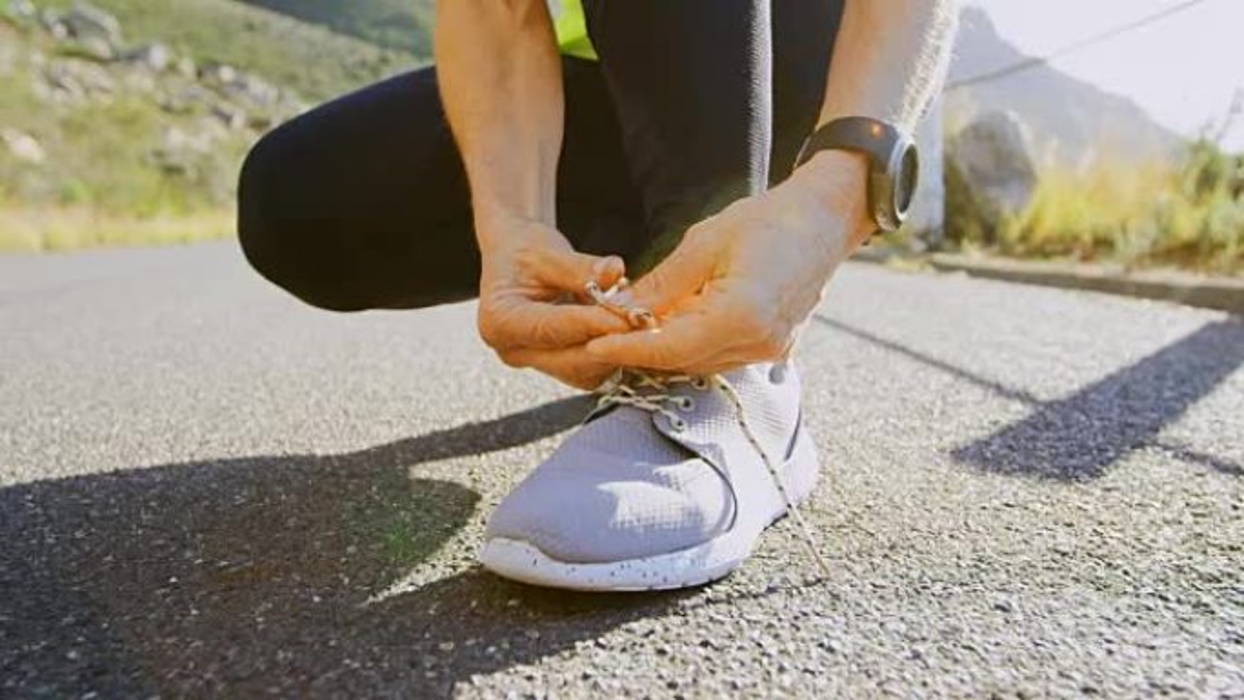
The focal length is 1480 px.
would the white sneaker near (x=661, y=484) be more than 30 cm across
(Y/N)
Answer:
N
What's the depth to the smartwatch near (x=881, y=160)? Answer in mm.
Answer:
820 mm
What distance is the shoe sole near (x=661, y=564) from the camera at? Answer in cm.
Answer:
80.4 cm
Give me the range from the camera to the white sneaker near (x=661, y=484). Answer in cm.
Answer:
83.3 cm
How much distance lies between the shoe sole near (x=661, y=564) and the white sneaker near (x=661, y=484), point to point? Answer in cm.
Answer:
5.0 cm
